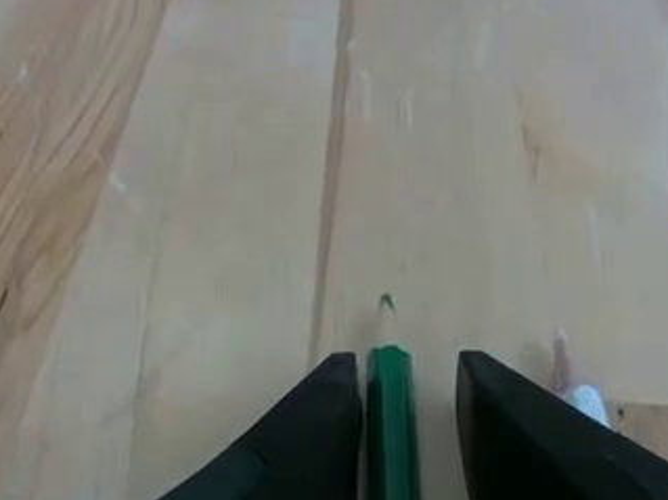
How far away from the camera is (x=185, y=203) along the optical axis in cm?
11.1

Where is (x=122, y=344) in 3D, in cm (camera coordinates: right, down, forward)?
(-2.8, 1.3, 9.0)

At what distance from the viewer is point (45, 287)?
0.100 metres

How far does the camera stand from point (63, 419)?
85mm

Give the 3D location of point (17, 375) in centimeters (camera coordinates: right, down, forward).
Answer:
(-4.3, 1.7, 9.1)

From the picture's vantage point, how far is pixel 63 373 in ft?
0.291

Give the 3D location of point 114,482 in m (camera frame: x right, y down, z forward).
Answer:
(-0.026, 0.028, 0.080)

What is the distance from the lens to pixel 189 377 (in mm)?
88

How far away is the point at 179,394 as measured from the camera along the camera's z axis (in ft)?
0.284

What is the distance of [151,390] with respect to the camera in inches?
3.39

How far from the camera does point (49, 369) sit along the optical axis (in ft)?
0.295

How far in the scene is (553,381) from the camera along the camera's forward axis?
3.76 inches
